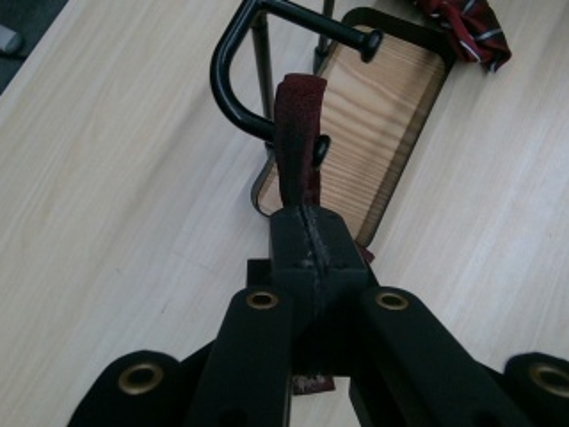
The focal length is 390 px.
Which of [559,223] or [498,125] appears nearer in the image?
[559,223]

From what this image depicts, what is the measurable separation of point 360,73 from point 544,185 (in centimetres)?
17.6

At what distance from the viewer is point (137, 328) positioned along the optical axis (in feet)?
1.013

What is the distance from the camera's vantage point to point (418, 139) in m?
0.332

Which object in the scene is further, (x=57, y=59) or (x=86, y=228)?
(x=57, y=59)

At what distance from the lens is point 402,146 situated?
321mm

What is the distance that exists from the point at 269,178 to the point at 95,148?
0.166 metres

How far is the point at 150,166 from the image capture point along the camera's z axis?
0.338 meters

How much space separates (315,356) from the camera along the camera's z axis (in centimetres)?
8.2

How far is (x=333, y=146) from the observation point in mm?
324

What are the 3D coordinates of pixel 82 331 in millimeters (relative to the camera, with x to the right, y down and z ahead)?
(-167, 98, 310)

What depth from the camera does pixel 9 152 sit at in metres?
0.350

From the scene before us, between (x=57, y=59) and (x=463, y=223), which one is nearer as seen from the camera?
(x=463, y=223)

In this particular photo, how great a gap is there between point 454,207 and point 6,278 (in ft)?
1.261

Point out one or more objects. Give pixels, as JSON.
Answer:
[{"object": "strap", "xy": [296, 141]}]

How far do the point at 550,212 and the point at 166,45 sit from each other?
1.198ft

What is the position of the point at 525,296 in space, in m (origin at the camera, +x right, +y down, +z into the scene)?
(0.183, 0.063, 0.300)

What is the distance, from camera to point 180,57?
36.1 cm
